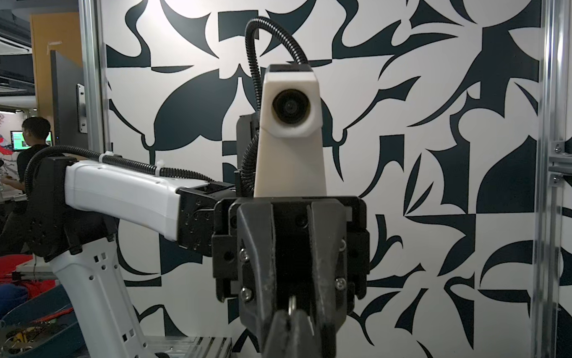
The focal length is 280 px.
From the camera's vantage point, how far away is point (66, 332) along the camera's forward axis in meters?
0.644

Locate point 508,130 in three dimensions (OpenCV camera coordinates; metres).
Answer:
(0.506, -0.104, 0.625)

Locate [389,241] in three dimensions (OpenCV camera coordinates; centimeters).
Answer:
(24.7, 13.8, 67.4)

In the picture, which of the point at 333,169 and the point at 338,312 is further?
the point at 333,169

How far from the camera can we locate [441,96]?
0.627m

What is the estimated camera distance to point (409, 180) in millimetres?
654

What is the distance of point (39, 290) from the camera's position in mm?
1108

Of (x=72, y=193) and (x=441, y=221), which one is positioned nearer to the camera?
(x=72, y=193)

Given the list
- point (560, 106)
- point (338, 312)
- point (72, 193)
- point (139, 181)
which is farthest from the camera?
point (560, 106)

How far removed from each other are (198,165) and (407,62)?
0.536m

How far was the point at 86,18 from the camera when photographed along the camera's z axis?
0.645 meters

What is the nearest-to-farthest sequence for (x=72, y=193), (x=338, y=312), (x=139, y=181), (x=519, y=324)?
(x=338, y=312)
(x=139, y=181)
(x=72, y=193)
(x=519, y=324)

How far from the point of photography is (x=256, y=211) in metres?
0.161

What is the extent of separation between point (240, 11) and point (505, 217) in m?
0.759

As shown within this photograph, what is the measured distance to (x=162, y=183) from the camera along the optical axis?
1.068 feet

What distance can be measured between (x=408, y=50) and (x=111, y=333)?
722 mm

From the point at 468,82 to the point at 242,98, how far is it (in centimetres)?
51.6

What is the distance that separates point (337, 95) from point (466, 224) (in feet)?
1.350

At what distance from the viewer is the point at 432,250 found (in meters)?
0.669

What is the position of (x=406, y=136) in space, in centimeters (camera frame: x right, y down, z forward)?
(27.8, -9.2, 64.3)

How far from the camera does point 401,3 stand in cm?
60.9

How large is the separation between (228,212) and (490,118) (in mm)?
680

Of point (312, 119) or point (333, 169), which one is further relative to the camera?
point (333, 169)
